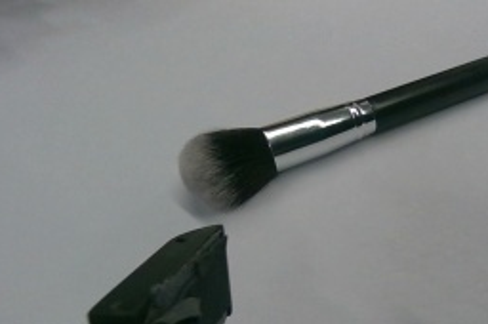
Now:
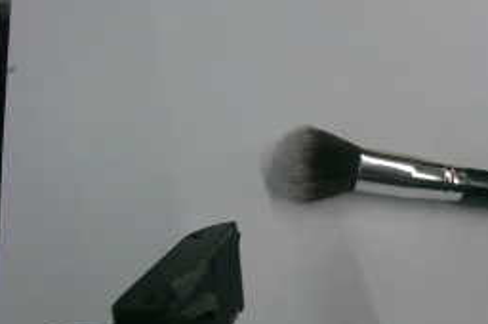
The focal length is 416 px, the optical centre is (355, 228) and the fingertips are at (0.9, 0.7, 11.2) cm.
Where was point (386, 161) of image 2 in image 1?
[289, 126]
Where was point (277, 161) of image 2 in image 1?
[188, 180]
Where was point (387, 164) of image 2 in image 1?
[293, 129]
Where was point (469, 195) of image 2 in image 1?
[382, 119]
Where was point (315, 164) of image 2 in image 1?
[226, 161]
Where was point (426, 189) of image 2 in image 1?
[340, 133]
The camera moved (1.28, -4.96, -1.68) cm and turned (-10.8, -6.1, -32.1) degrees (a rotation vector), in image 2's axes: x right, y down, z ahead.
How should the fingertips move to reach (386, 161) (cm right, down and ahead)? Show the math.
In image 1: (289, 126)
Lens distortion: small
Corrected for the turn = (289, 126) rotated by (10.8, 6.1, 32.1) degrees = (419, 33)
Shift in y = 33 - 161 = -128 px
Pixels from centre = 33 - 228 = -195 px
Depth = (focal length * move down - pixels from centre * move ahead) / shift = (416 * (-4.96) - (-195) * (-1.68)) / (-128) = (-2063.36 - 327.6) / (-128) = -2390.96 / (-128) = 18.7 cm
Right of the camera = (x - centre x) * depth / focal length = (386 - 355) * 18.7 / 416 = 1.4 cm
Down from the camera = (y - centre y) * depth / focal length = (161 - 228) * 18.7 / 416 = -3.0 cm
From the fingertips = (right, down, depth) - fingertips = (1.4, -3.0, 18.7) - (0.9, 0.7, 11.2) = (0.5, -3.7, 7.5) cm
Between the fingers? no
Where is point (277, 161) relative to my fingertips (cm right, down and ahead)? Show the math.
In image 1: (188, 180)
Lens distortion: small
Corrected for the turn = (188, 180) rotated by (10.8, 6.1, 32.1) degrees = (301, 31)
Shift in y = 31 - 161 = -130 px
Pixels from centre = 31 - 228 = -197 px
Depth = (focal length * move down - pixels from centre * move ahead) / shift = (416 * (-4.96) - (-197) * (-1.68)) / (-130) = (-2063.36 - 330.96) / (-130) = -2394.32 / (-130) = 18.4 cm
Right of the camera = (x - centre x) * depth / focal length = (277 - 355) * 18.4 / 416 = -3.4 cm
Down from the camera = (y - centre y) * depth / focal length = (161 - 228) * 18.4 / 416 = -3.0 cm
From the fingertips = (right, down, depth) - fingertips = (-3.4, -3.0, 18.4) - (0.9, 0.7, 11.2) = (-4.3, -3.7, 7.2) cm
Between the fingers? no
